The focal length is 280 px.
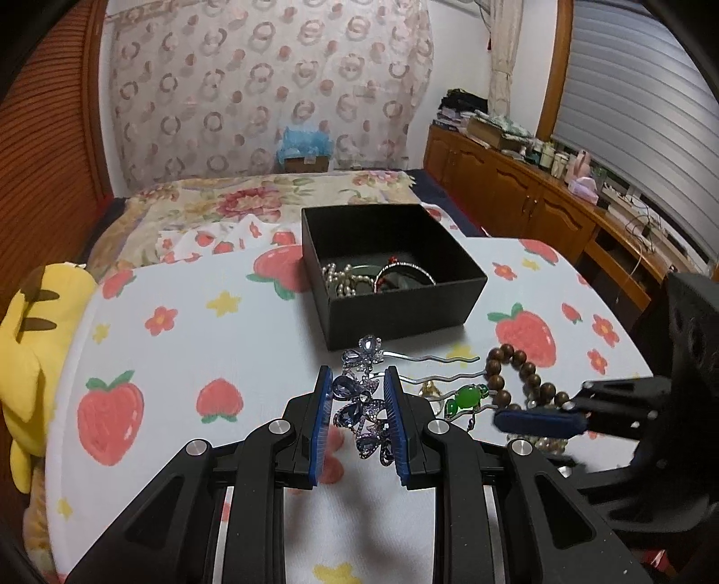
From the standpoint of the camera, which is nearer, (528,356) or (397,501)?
(397,501)

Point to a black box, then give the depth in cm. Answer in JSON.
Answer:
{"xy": [391, 274], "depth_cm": 26.3}

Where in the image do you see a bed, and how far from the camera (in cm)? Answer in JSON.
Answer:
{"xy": [252, 197], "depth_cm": 100.1}

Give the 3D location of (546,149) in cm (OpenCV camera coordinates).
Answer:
(118.0, -98.8, 124.0)

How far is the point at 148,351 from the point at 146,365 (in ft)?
0.047

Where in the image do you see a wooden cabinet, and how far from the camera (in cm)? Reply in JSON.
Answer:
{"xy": [530, 197], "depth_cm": 118.3}

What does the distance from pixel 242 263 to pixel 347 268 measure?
0.380 feet

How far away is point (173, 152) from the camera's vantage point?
1386 mm

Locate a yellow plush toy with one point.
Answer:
[32,341]

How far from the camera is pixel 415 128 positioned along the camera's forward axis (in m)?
1.840

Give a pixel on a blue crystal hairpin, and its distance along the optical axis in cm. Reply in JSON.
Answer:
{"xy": [362, 404], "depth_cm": 11.8}

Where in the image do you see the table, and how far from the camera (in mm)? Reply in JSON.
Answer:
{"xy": [189, 341], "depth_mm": 197}

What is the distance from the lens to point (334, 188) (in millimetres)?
1115

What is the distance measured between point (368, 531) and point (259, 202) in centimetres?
108.2

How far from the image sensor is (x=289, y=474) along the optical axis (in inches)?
2.55

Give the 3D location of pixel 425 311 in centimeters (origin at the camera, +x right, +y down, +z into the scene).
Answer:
(5.1, 0.5, 20.7)

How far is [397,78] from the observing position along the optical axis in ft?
4.828

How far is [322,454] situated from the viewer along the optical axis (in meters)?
0.079

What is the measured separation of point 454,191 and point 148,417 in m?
2.064

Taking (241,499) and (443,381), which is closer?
(241,499)

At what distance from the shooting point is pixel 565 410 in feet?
0.398

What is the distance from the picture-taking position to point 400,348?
0.712 feet

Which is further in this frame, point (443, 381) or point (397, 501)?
point (443, 381)
